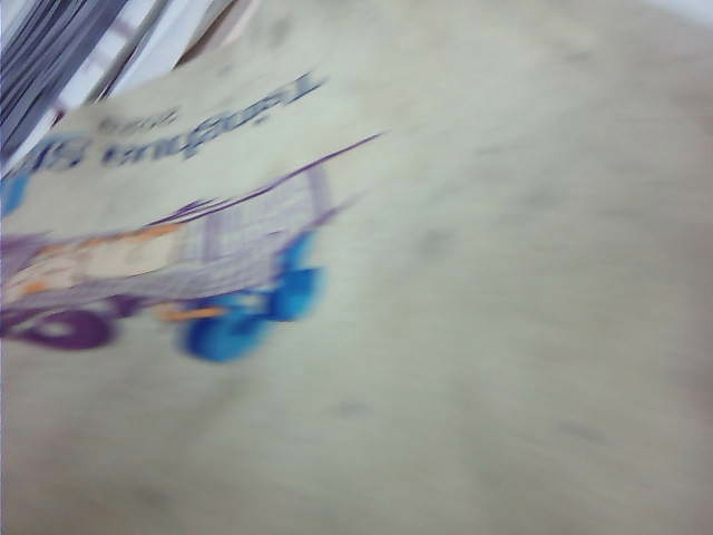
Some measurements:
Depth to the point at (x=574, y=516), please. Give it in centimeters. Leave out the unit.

13.8

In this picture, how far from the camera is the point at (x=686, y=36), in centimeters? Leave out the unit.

17.8

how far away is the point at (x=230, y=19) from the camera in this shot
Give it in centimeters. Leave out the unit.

38.2

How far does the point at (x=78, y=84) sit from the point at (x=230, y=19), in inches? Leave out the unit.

7.0

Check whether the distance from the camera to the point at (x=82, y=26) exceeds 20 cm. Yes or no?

yes

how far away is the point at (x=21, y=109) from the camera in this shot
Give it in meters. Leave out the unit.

0.467

